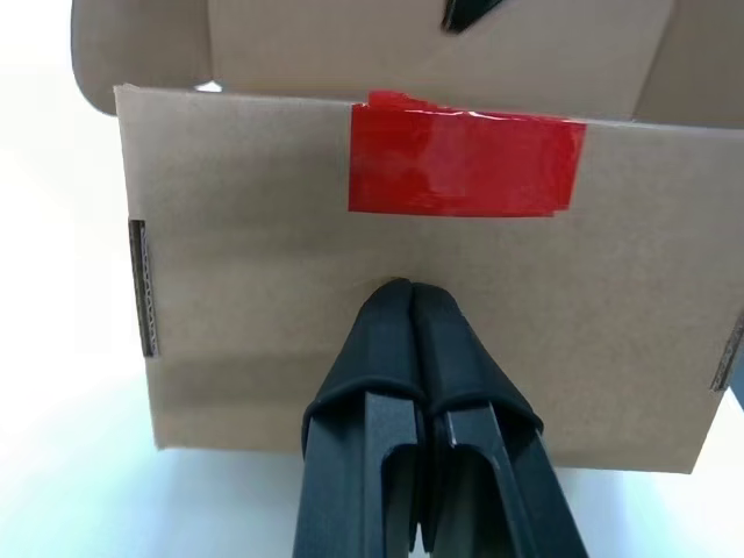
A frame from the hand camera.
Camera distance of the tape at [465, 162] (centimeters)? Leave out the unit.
9.3
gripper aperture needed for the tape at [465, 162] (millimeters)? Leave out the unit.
21
